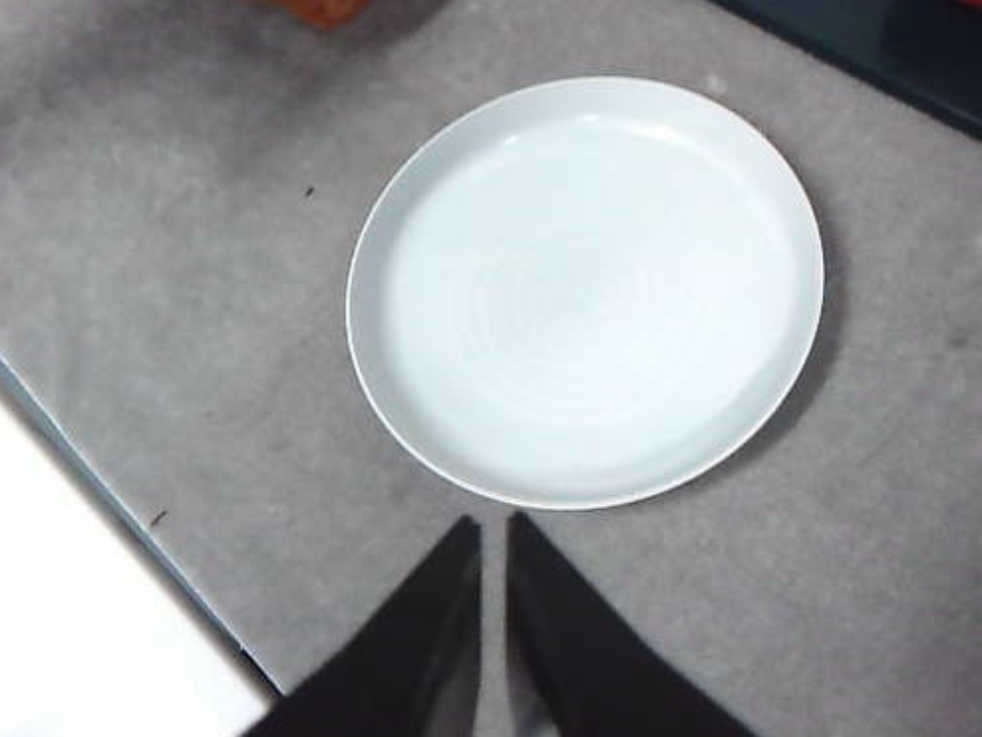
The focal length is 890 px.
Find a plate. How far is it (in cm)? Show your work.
Pixel: (585, 291)
Edge pixels: (346, 293), (821, 293)
Size in the image = 821 - 346 = 475 px
Actual size ≈ 18.4 cm
Depth = focal length * actual size / size in the image = 890 * 18.4 / 475 = 34.5 cm
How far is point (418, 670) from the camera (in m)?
0.08
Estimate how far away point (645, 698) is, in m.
0.08
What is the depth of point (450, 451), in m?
0.34
